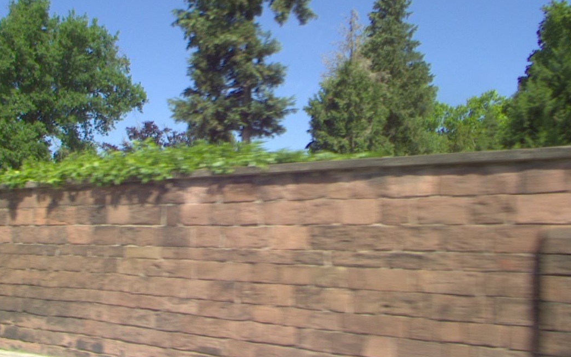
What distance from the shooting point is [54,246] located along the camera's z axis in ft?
19.8

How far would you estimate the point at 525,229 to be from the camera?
404cm

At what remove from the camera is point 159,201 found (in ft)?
17.9

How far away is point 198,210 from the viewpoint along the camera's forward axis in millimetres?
5218

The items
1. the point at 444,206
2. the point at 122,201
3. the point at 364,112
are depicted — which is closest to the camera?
the point at 444,206

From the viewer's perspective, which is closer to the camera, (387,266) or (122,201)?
(387,266)

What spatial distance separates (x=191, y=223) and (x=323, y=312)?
5.09 ft

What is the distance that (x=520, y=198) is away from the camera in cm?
410

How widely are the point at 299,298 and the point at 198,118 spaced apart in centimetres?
783

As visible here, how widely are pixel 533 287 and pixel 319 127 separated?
65.2ft

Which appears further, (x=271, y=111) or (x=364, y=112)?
(x=364, y=112)

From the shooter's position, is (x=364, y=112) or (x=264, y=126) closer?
(x=264, y=126)

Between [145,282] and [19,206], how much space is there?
2216mm

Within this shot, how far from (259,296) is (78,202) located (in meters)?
2.51

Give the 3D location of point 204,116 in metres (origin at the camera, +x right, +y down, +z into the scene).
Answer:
(-1.82, -1.33, 12.00)

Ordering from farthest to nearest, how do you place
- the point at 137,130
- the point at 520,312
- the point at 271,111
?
the point at 137,130 > the point at 271,111 > the point at 520,312

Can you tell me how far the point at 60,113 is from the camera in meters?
30.6

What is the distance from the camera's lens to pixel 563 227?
3.98 m

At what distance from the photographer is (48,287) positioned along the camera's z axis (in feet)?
19.6

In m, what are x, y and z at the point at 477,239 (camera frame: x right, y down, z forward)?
(1.37, 0.43, 4.11)

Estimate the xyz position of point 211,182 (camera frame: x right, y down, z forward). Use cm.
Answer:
(-72, 4, 517)

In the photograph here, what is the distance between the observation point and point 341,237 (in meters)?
4.59

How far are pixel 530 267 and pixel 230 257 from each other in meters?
2.43
